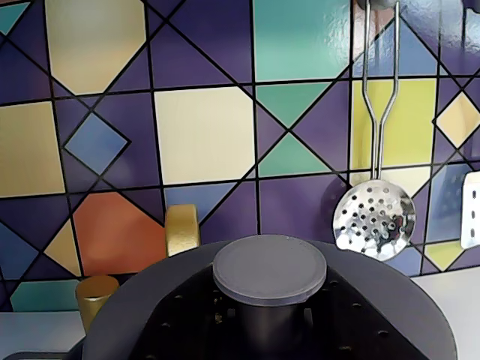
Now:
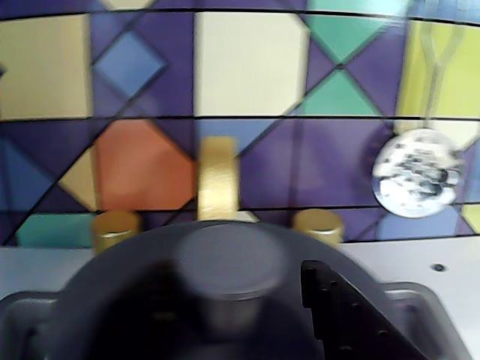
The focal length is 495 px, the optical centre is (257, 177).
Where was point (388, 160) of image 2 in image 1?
[346, 211]
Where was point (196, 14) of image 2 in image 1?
[153, 94]
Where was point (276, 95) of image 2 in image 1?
[234, 160]
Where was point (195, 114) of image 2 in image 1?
[163, 183]
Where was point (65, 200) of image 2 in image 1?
[51, 268]
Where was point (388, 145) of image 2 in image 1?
[345, 197]
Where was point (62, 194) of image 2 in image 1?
[48, 262]
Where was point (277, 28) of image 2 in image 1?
[230, 101]
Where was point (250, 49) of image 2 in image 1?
[207, 121]
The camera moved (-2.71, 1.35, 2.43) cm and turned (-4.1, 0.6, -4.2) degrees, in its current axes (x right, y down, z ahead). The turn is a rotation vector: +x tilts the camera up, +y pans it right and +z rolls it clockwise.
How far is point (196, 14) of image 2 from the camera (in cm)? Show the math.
In image 1: (153, 94)
Lens distortion: small
Without the rotation = (153, 94) rotated by (4.1, -0.6, 4.2) degrees = (154, 49)
Disparity in x = 154 - 196 = -42 px
Pixels from centre = 154 - 257 = -103 px
Depth = (focal length × move right - pixels from centre × move ahead) / disparity = (495 × (-2.71) - (-103) × 2.43) / (-42) = (-1341.45 - (-250.29)) / (-42) = -1091.16 / (-42) = 26.0 cm
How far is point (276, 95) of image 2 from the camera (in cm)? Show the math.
In image 1: (234, 160)
Lens distortion: small
Without the rotation = (234, 160) rotated by (4.1, -0.6, 4.2) degrees = (231, 123)
Disparity in x = 231 - 276 = -45 px
Pixels from centre = 231 - 257 = -26 px
Depth = (focal length × move right - pixels from centre × move ahead) / disparity = (495 × (-2.71) - (-26) × 2.43) / (-45) = (-1341.45 - (-63.18)) / (-45) = -1278.27 / (-45) = 28.4 cm
